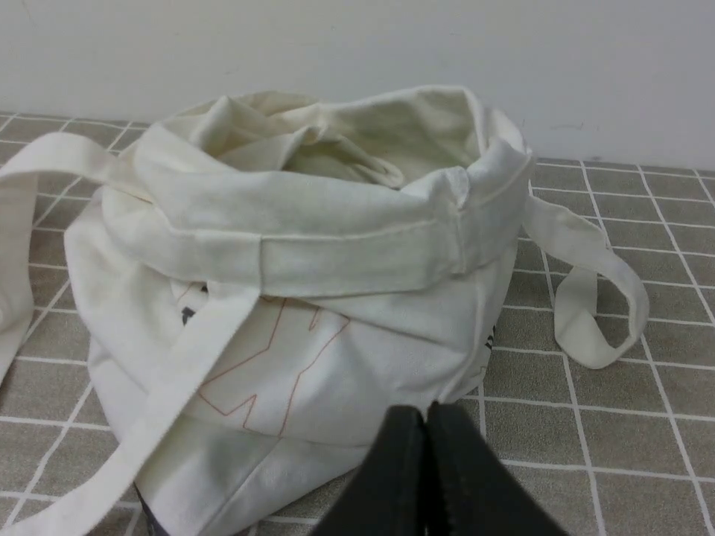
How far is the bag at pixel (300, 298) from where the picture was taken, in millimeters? 258 mm or so.
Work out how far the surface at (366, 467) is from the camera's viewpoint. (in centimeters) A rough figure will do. Its depth is about 9 cm.
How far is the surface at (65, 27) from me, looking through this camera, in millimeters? Maybe 543 mm.
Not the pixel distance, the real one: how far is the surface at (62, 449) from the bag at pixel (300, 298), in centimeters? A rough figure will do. It's about 14 cm.
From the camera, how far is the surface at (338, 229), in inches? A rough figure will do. The depth is 9 in.
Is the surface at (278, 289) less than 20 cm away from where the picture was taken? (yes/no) No.
